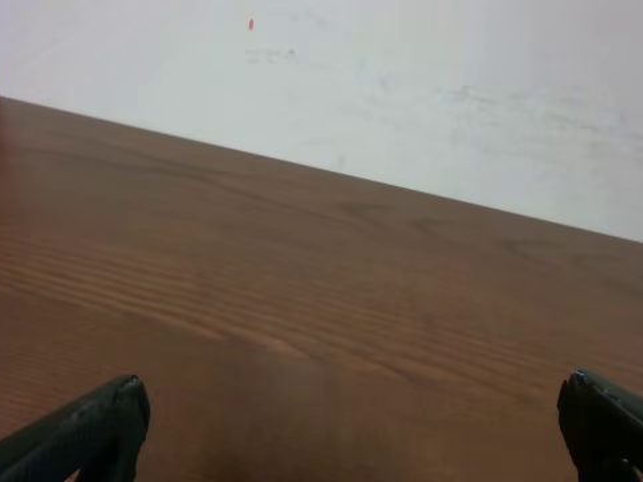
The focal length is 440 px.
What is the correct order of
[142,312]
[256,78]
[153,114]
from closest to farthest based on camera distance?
[142,312] → [256,78] → [153,114]

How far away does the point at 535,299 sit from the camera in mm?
428

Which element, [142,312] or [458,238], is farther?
[458,238]

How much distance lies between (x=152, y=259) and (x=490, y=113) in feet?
1.381

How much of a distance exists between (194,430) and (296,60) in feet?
1.406

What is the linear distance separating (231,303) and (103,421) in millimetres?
279

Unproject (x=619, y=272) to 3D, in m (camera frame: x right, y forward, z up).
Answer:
(0.366, 0.503, -0.039)

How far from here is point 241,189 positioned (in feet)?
1.725

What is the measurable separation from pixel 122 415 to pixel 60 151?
533 mm

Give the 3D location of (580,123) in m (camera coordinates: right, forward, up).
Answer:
(0.323, 0.516, 0.146)

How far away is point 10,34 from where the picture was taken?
570mm

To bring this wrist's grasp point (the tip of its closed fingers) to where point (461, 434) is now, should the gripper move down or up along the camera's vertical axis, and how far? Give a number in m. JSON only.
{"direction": "down", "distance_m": 0.095}

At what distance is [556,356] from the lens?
1.179 feet

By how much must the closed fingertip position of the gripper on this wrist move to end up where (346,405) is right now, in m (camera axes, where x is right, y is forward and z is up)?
(0.011, 0.196, -0.076)

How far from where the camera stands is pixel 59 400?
266 millimetres

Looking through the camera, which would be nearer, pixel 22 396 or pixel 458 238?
pixel 22 396

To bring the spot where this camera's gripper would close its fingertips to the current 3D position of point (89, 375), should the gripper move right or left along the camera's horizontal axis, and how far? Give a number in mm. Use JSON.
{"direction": "left", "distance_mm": 152}

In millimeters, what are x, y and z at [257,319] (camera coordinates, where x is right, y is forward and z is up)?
(-49, 347, -62)

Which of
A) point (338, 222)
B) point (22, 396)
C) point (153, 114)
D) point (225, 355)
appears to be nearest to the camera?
point (22, 396)

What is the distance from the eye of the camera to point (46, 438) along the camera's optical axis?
0.068 metres

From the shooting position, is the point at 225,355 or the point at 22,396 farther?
the point at 225,355

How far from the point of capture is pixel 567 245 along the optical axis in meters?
0.539

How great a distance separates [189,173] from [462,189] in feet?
1.163

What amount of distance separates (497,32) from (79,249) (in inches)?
19.11

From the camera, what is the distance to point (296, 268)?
411 millimetres

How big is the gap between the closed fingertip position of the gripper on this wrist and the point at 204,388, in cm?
21.8

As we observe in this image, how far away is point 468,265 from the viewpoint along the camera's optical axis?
0.460 m
